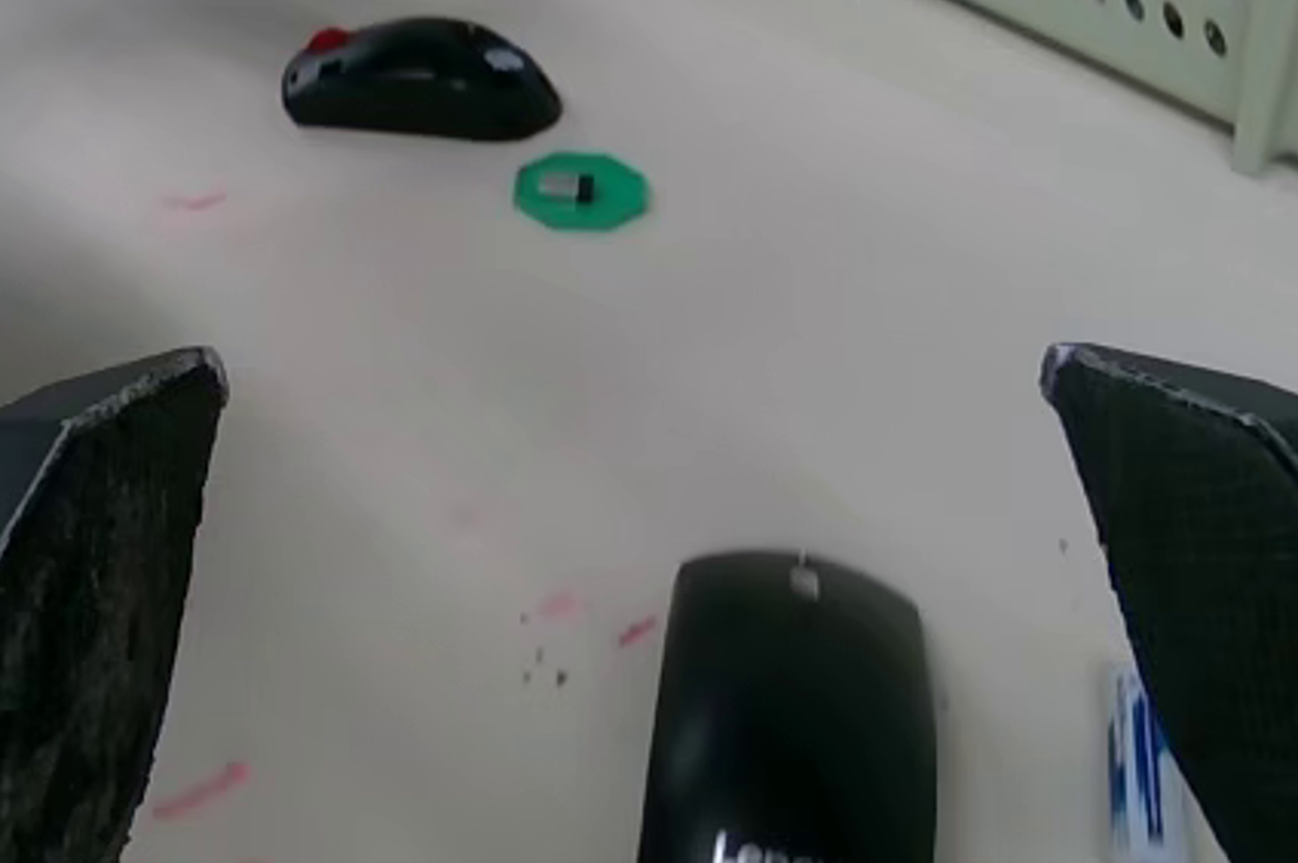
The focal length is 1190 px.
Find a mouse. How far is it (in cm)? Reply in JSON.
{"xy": [788, 791], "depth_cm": 21.4}
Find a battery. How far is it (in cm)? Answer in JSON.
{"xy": [1149, 852], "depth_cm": 22.4}
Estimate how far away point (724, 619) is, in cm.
25.2
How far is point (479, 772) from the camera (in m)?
0.244
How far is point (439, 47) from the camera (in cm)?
44.8
